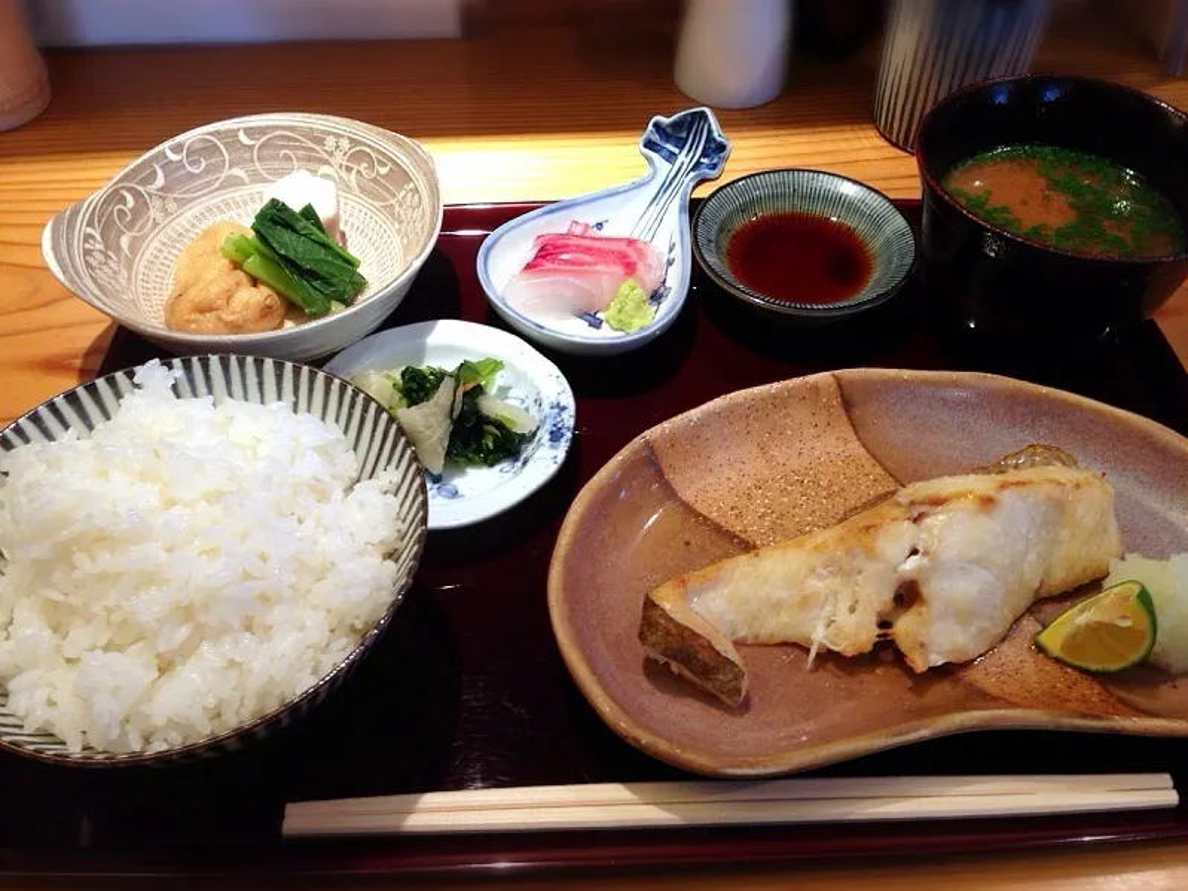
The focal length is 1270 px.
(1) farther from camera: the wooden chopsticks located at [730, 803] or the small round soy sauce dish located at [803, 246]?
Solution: The small round soy sauce dish
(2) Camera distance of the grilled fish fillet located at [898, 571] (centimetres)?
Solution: 38.0 centimetres
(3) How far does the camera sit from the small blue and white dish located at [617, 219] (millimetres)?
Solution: 516 millimetres
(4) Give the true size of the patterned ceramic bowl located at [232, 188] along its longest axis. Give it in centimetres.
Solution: 15.4 centimetres
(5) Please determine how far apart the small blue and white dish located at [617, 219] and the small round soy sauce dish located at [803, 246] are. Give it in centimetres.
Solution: 7.5 centimetres
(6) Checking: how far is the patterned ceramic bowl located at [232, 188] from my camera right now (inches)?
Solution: 19.8 inches
